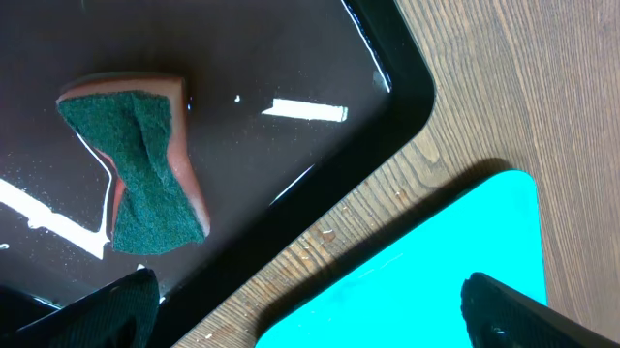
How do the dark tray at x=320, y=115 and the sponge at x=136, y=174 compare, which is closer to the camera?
I'd say the sponge.
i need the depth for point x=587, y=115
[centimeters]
Point x=587, y=115 sits about 30.2 centimeters away.
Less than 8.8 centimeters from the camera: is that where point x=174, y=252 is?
no
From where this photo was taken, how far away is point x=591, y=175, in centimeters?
That's 34.7 centimeters.
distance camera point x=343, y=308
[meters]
0.291 meters.
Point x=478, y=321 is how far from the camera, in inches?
Point x=478, y=321 sits about 3.4 inches away.
